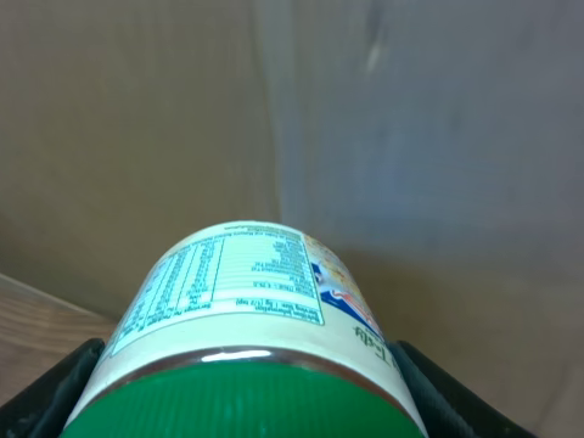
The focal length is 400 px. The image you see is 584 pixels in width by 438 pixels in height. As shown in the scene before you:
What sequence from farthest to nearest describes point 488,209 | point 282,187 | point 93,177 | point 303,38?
point 93,177
point 282,187
point 488,209
point 303,38

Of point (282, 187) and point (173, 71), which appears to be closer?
point (173, 71)

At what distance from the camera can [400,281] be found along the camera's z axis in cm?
21.2

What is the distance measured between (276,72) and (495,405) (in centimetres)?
22.9

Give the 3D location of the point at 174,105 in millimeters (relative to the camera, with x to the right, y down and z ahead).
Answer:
(-59, -57, 192)

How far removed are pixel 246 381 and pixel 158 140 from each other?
180 millimetres

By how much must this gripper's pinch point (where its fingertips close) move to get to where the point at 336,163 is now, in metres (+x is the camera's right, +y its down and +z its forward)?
(0.028, -0.060, 0.087)

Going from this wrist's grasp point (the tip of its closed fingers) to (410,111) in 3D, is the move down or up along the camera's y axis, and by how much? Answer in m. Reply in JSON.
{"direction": "up", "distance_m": 0.076}

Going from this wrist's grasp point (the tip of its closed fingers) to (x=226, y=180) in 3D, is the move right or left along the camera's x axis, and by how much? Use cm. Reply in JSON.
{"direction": "left", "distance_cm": 2.7}

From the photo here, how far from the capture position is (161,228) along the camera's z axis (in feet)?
0.851

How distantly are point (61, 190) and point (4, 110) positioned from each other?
0.212 ft

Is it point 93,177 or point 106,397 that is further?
point 93,177

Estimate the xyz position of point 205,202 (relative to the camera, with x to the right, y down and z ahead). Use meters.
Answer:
(-0.051, -0.010, 0.228)

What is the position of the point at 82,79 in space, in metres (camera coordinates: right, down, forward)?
(-0.114, -0.076, 0.204)

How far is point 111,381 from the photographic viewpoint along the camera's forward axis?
0.208 feet

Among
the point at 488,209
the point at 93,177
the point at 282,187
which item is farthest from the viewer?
the point at 93,177

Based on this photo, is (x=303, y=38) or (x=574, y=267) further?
(x=574, y=267)

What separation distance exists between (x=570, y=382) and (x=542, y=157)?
135 mm

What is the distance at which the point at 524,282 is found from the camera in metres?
0.188

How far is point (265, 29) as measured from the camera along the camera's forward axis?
6.04 inches

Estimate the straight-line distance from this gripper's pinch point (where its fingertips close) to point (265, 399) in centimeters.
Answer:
3.9

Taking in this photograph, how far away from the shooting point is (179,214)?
9.60 inches

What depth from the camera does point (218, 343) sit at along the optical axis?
0.063 meters

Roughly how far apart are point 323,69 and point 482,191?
3.20 inches

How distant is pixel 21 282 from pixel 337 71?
1.442 feet

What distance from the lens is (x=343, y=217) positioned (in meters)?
0.199

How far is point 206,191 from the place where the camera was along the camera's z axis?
8.75 inches
